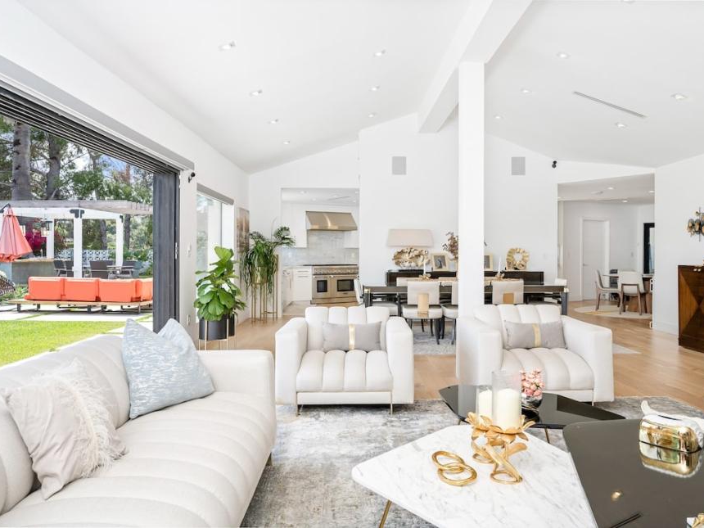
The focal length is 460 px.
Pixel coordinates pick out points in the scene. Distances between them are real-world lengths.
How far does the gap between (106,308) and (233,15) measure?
241 centimetres

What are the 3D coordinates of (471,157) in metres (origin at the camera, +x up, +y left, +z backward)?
(1.04, -1.16, -4.46)

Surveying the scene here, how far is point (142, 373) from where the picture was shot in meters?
2.21

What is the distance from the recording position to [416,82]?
6.06 meters

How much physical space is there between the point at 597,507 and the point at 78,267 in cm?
337

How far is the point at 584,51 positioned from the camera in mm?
4374

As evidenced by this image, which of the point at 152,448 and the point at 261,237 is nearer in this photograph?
the point at 152,448

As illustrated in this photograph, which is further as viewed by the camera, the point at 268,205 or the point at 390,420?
the point at 268,205

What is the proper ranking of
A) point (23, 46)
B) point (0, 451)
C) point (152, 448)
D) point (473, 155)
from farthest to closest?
point (473, 155) → point (23, 46) → point (152, 448) → point (0, 451)

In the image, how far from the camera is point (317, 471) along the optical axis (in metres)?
2.45

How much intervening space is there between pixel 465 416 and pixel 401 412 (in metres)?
1.10

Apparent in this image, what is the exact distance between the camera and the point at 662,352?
541 centimetres

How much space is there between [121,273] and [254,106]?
2.39 metres

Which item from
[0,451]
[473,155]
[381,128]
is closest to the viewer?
[0,451]

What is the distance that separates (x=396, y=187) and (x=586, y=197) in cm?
483

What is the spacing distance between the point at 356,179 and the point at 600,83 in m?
4.55

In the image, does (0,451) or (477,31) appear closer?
(0,451)

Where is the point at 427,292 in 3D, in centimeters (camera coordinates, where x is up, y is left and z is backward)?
(-36, -95, -576)

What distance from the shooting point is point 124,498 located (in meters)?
1.39

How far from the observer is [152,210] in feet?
15.4

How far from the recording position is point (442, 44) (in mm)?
4876

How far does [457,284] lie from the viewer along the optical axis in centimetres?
592

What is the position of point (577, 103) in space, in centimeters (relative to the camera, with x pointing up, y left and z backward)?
(202, -284, -572)
